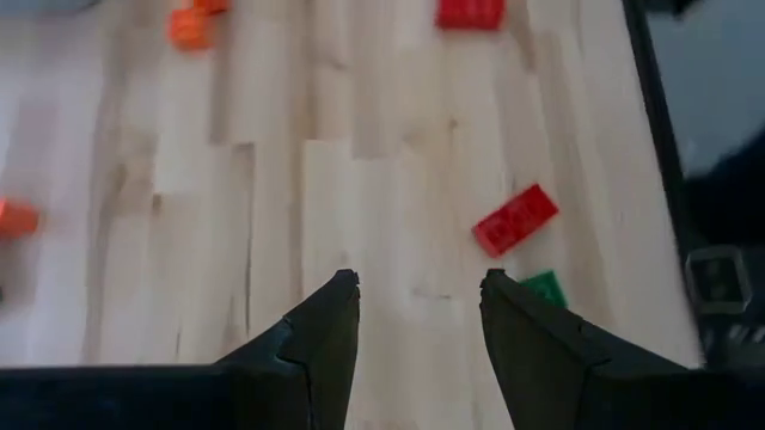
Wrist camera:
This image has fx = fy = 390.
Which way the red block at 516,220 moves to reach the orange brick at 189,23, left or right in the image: left.
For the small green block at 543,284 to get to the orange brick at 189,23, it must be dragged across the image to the left.
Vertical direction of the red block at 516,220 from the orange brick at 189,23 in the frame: down
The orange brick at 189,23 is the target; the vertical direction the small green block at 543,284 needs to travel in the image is up.
